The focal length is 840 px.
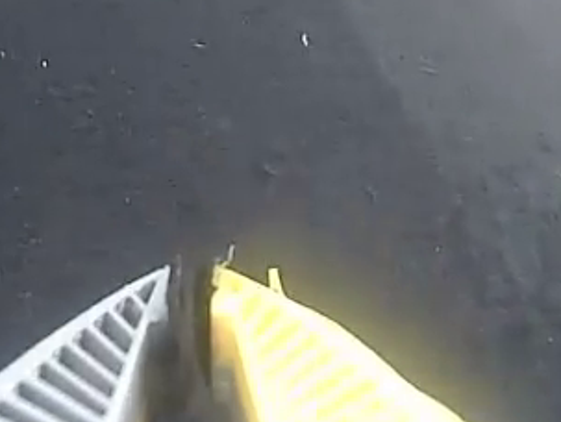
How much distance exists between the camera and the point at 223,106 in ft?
0.921

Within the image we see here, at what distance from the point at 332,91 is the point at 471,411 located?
0.120m

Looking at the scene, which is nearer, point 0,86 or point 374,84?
point 0,86

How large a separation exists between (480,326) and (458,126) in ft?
0.274

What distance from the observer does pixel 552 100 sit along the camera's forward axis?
1.159 feet

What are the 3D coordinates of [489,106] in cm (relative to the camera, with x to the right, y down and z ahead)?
(8.4, -4.2, 33.5)

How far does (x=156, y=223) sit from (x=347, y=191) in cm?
6.8

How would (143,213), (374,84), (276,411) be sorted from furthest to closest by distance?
1. (374,84)
2. (143,213)
3. (276,411)

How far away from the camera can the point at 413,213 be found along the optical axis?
28.5 cm

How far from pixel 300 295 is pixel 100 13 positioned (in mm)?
121

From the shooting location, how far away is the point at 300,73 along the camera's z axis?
30.4 cm

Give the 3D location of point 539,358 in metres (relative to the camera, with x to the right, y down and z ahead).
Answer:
(0.082, 0.046, 0.274)

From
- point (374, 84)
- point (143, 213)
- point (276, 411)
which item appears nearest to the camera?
point (276, 411)

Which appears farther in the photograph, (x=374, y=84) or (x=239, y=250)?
(x=374, y=84)

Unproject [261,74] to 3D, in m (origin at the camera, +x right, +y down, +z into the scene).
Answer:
(-0.007, -0.048, 0.296)

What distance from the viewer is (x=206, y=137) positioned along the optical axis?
26.9 centimetres

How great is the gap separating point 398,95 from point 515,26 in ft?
0.303

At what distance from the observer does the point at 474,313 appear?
27.3 cm

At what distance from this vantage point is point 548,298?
0.954ft

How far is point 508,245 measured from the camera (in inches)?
11.69

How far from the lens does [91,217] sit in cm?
23.8

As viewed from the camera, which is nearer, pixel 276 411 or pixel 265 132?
pixel 276 411

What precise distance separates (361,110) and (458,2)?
98 millimetres
